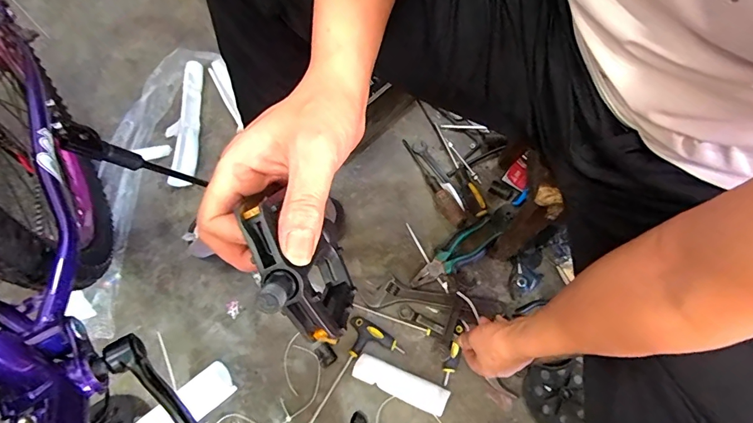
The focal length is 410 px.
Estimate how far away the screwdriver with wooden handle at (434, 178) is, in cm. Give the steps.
Opposite edges: (418, 144), (460, 227)
Real span parallel to the image plane ≈ 17.9 cm
Span in pixels = √((460 - 418)² + (227 - 144)²) = 93 px
Depth = focal length × real span / span in pixels = 410 × 17.9 / 93 = 78.9 cm
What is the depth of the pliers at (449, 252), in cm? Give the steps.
Opposite edges: (410, 284), (501, 231)
Real span parallel to the image plane ≈ 18.7 cm
Span in pixels = √((501 - 410)² + (284 - 231)²) = 105 px
Depth = focal length × real span / span in pixels = 410 × 18.7 / 105 = 73.0 cm
